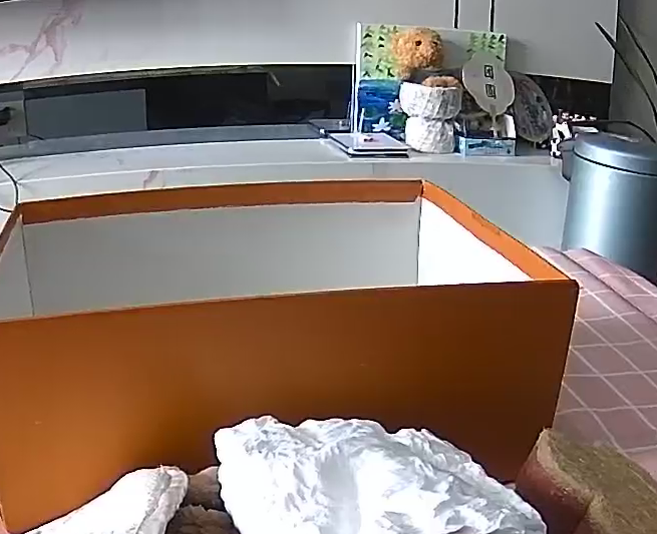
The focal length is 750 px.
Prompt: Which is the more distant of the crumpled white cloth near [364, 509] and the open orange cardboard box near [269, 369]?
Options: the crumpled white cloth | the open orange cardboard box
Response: the open orange cardboard box

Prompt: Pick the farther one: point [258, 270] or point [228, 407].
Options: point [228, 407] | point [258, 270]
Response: point [258, 270]

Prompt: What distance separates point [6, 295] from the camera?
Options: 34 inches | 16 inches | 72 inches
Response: 16 inches

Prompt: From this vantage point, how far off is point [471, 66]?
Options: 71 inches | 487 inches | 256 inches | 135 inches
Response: 71 inches

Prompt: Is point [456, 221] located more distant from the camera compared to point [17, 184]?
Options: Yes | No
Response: No

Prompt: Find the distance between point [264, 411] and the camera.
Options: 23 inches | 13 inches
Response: 13 inches

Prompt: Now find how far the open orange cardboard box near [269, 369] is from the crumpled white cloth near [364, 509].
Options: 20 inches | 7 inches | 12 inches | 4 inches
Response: 4 inches

